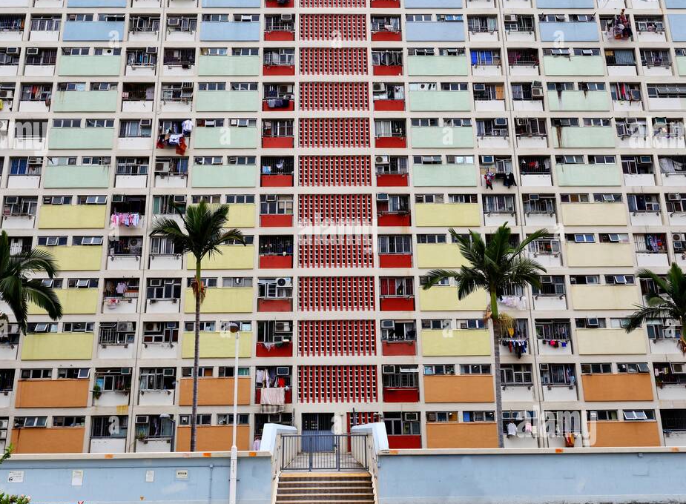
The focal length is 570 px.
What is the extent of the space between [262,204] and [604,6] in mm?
27378

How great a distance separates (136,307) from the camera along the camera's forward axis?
34.2 meters

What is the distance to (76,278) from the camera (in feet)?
113

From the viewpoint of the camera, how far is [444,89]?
38.7 m

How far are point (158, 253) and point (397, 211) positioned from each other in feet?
50.1

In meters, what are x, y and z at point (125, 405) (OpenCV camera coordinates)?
(-12.53, 8.83, 32.61)

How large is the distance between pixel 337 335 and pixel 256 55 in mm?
19657

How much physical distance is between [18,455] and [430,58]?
33007mm

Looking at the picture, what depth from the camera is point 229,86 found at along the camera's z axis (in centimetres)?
3846

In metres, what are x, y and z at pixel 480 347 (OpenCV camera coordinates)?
(8.19, 5.71, 34.16)

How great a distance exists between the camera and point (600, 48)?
39640 millimetres

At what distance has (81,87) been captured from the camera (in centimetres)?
3789

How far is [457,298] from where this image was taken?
114 feet

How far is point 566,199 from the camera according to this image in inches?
1456

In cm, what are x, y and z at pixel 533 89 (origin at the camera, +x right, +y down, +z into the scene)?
(1271, -1084, 3863)

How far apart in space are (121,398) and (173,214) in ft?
37.6

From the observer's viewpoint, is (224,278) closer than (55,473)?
No

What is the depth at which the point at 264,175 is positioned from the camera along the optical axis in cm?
3704

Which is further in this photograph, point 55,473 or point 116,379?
point 116,379

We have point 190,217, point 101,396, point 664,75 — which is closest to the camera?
point 190,217

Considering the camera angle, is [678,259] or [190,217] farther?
[678,259]

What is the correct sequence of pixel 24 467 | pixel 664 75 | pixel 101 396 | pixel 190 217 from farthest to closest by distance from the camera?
pixel 664 75, pixel 101 396, pixel 190 217, pixel 24 467

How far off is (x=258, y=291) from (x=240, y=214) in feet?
16.6
